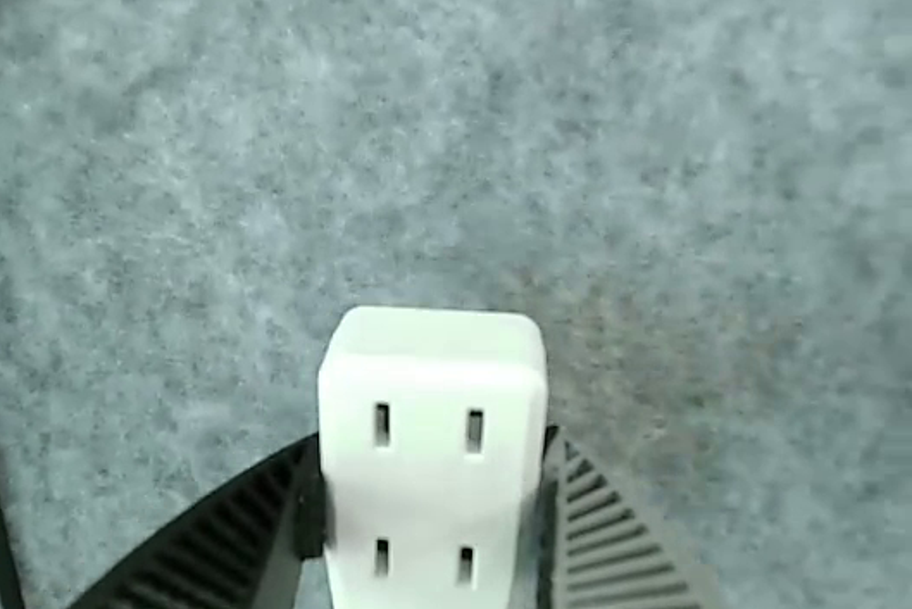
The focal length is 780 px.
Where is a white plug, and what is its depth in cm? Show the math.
Position in the image: (431, 395)
Edge pixels: (326, 480), (538, 480)
Size in the image = 538 - 326 = 212 px
Physical size ≈ 3.0 cm
Depth = focal length * physical size / size in the image = 780 * 3.0 / 212 = 11.0 cm
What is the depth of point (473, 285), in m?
0.131
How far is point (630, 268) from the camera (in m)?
0.124
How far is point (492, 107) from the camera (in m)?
0.122
